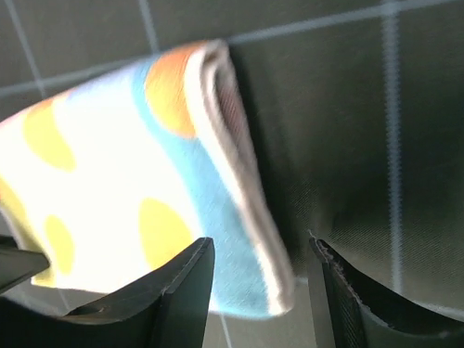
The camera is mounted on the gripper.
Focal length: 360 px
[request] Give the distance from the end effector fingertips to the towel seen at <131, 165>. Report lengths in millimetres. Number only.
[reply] 77
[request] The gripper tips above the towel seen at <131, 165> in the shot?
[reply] no
